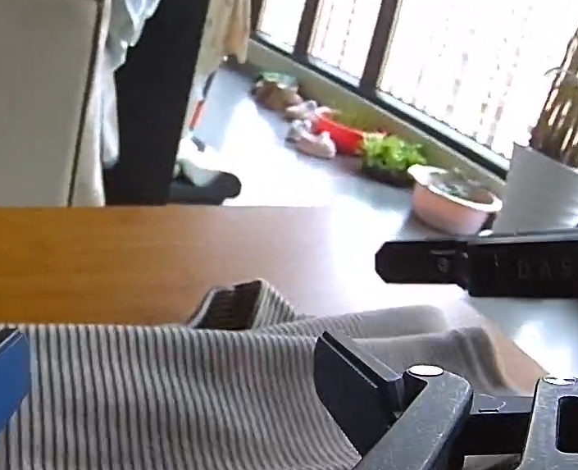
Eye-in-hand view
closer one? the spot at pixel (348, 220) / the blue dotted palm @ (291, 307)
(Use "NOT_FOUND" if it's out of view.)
NOT_FOUND
What distance separates the spot at pixel (395, 353) from the camera? (in feet)
1.0 ft
